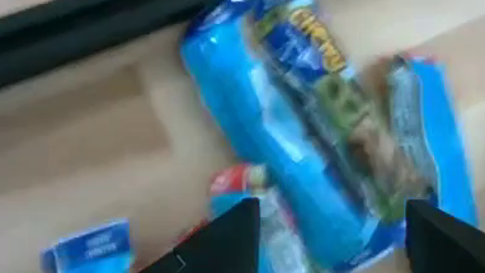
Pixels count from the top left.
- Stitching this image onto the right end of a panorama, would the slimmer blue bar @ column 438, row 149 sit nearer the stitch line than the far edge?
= no
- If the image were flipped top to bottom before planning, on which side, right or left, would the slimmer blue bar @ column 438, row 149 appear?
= right
